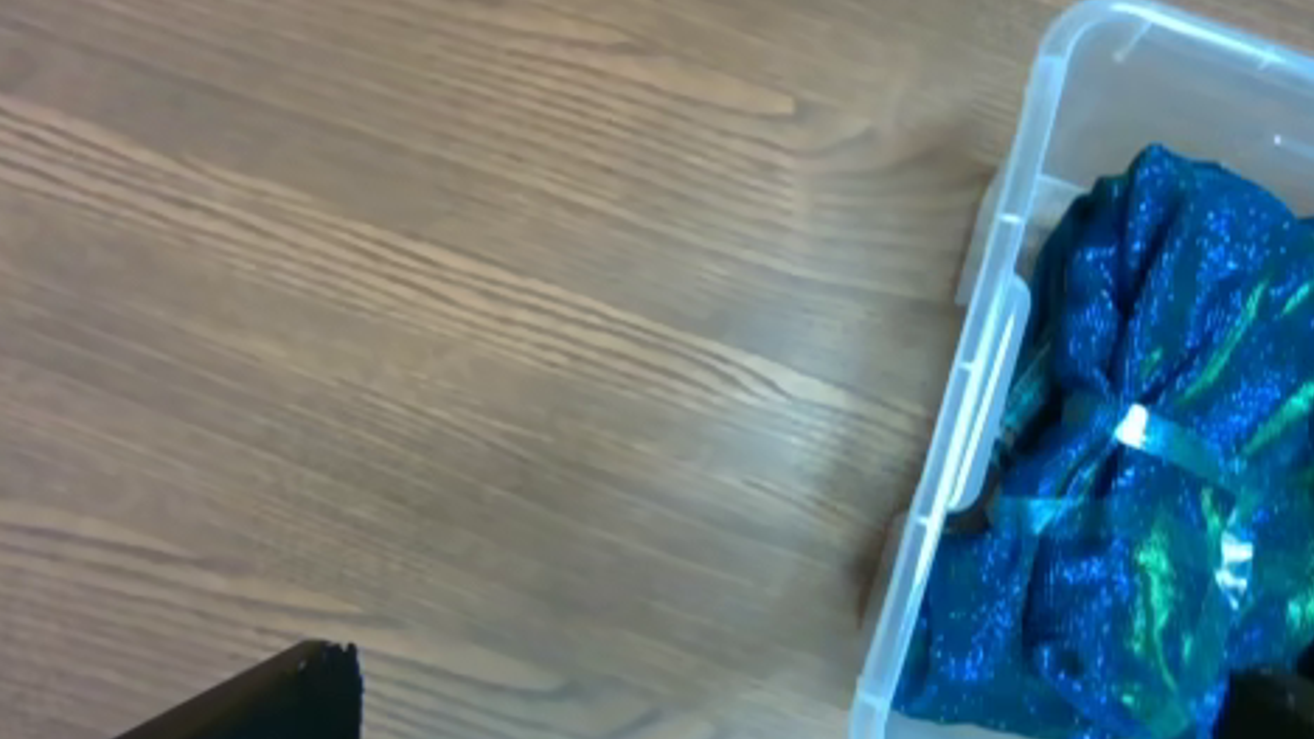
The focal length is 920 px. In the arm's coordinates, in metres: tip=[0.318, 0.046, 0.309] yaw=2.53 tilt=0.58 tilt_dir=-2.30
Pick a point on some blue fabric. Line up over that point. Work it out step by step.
Blue fabric: pixel (1132, 580)
Going straight down, the gripper lands at: (736, 535)
Gap right in the picture: about 0.129 m
Gap up in the picture: about -0.008 m
Picture right, in the arm's axes = (cos(yaw), sin(yaw)) = (cos(2.53), sin(2.53)) = (-0.819, 0.574)
Picture up, in the arm's axes = (-sin(yaw), cos(yaw)) = (-0.574, -0.819)
Move = gap right * picture right + gap up * picture up = 0.129 * (-0.819, 0.574) + (-0.008) * (-0.574, -0.819) = (-0.101, 0.081) m
Target = tip + move = (0.318, 0.046) + (-0.101, 0.081) = (0.217, 0.127) m
Length of the move = sqrt((-0.101)^2 + 0.081^2) = 0.129 m
Lined up before moving (within 0.02 m)? 0.129 >= 0.02, so no
